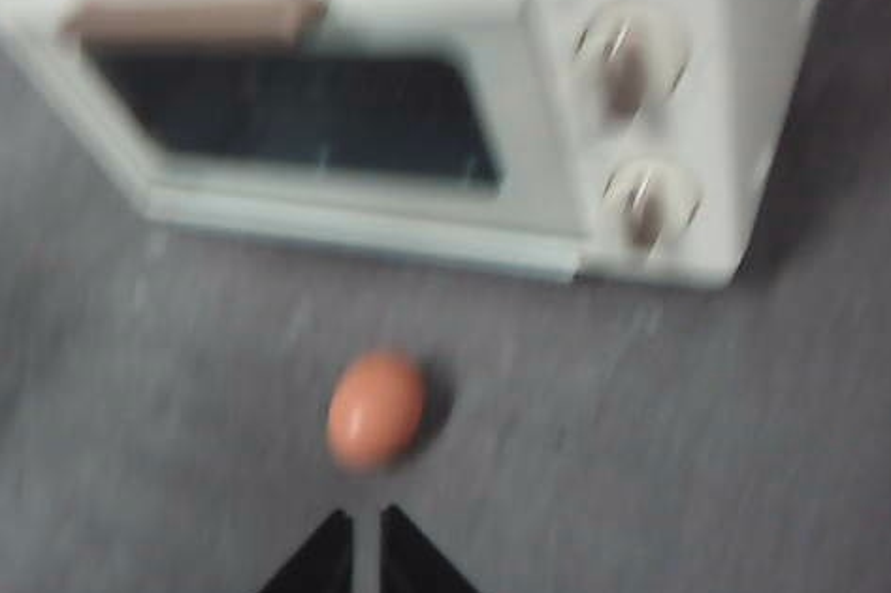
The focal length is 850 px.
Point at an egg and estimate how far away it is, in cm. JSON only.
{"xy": [377, 411], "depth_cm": 38.8}
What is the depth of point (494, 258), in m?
0.44
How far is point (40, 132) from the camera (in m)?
0.70
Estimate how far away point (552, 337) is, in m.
0.42
